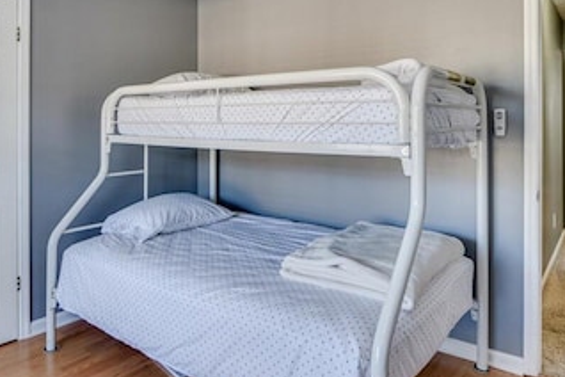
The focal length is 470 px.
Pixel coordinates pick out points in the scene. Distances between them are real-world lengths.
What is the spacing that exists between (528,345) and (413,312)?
106cm

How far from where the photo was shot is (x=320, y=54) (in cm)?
310

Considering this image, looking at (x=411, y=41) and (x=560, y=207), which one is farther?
(x=560, y=207)

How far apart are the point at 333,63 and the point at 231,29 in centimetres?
95

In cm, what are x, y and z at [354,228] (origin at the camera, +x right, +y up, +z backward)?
(37, -20, -266)

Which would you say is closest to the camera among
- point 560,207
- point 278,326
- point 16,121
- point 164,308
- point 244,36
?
point 278,326

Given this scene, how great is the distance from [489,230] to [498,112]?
0.62 metres

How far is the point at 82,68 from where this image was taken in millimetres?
2858

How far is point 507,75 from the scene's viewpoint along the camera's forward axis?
2.50 meters

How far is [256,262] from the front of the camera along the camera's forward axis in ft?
7.67

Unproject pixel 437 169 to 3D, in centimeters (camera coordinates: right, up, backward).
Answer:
(85, 12, -274)

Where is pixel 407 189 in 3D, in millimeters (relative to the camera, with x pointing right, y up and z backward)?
(703, 14, -2823)

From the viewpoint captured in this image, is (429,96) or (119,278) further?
(119,278)

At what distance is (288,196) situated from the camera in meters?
3.33

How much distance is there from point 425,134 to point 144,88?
1.50 meters

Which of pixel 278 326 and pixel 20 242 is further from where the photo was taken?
pixel 20 242

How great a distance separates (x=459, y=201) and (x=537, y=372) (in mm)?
892

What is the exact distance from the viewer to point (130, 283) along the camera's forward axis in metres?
2.22

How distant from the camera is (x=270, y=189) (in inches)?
134

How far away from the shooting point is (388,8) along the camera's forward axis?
2.80 meters

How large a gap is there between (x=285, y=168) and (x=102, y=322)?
1561 millimetres

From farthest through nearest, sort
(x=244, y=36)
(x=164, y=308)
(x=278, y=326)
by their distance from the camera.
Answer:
(x=244, y=36) → (x=164, y=308) → (x=278, y=326)

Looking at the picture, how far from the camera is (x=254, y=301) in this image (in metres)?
1.86
